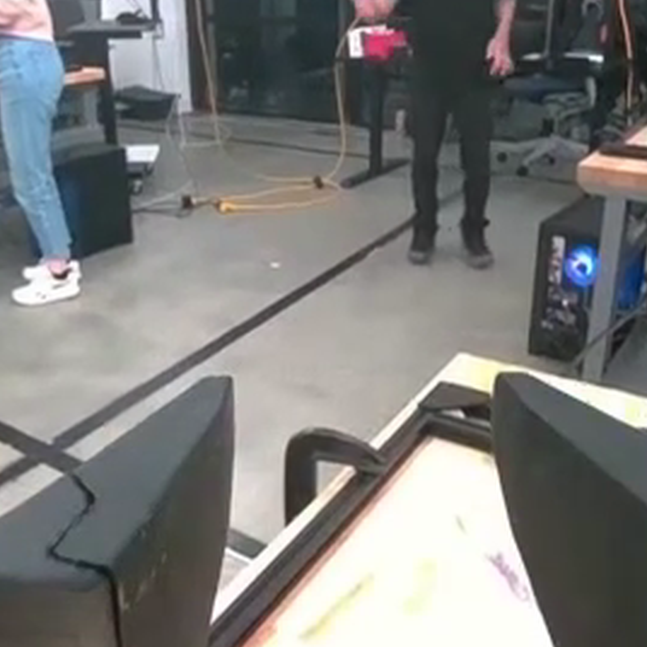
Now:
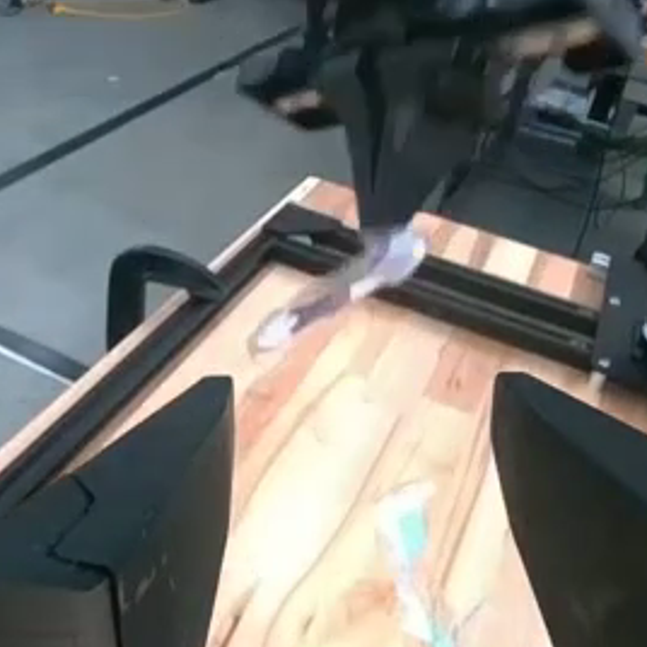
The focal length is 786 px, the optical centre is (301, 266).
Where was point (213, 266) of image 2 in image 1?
[375, 443]
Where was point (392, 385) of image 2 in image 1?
hidden
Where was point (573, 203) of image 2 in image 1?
out of view
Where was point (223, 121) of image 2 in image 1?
[378, 296]
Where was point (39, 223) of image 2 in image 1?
hidden
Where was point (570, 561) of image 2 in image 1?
on the gripper
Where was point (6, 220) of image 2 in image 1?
hidden
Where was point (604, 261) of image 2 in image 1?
out of view
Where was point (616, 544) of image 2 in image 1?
on the gripper
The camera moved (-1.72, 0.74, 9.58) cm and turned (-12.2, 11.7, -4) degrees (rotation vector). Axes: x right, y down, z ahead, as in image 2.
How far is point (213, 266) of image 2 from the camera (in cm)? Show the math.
Match in image 1: (375, 443)
Lens distortion: small
Corrected for the turn = (375, 443) rotated by (12.2, -11.7, 4) degrees = (207, 272)
Parallax in x = 207 - 213 = -6 px, too small to triangulate
Estimated depth ≈ 70.3 cm
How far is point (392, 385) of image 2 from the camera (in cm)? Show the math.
Match in image 1: hidden, so can't triangulate
Estimated depth ≈ 61.8 cm
